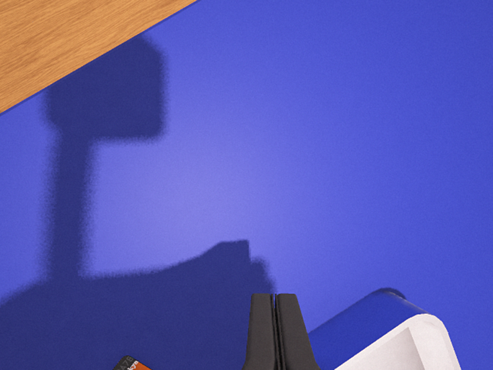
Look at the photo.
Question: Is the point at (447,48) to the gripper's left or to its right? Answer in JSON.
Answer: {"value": "right"}

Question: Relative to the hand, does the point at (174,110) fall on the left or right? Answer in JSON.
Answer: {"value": "left"}

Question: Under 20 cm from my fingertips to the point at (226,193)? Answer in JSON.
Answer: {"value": true}

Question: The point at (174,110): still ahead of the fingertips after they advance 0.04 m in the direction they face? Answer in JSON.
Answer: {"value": true}

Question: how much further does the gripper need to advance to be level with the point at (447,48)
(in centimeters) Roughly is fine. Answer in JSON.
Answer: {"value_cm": 14}

